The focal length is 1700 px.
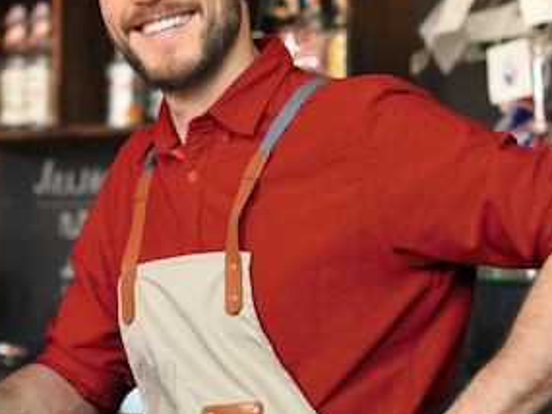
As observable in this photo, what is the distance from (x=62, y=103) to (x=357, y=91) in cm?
245

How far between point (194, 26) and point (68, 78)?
2.33 metres

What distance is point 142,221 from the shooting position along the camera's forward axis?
2.18 meters

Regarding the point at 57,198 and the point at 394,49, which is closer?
the point at 394,49

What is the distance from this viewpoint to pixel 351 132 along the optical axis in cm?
204

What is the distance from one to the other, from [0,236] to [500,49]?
1.80 metres

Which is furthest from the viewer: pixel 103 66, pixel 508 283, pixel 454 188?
pixel 103 66

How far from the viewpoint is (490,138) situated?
6.46 ft

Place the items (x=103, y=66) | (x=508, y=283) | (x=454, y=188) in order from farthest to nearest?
(x=103, y=66) → (x=508, y=283) → (x=454, y=188)

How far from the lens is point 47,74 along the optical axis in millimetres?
4518

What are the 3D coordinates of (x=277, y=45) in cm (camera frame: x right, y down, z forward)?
(0, -21, 223)

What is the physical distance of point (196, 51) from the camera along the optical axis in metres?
2.16

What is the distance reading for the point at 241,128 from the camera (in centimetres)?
213

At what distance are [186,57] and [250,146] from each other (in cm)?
15

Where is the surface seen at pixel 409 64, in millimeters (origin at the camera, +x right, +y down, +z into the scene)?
(324, -346, 4173)

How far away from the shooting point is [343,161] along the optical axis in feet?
6.68

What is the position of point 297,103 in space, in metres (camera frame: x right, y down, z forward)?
(0.03, -0.13, 2.12)

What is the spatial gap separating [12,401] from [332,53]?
196cm

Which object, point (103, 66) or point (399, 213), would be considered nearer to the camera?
point (399, 213)

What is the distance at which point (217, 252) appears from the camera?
205 cm

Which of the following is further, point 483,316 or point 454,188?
point 483,316

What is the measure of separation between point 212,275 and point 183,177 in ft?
0.59

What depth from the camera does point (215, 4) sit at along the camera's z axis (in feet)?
7.19
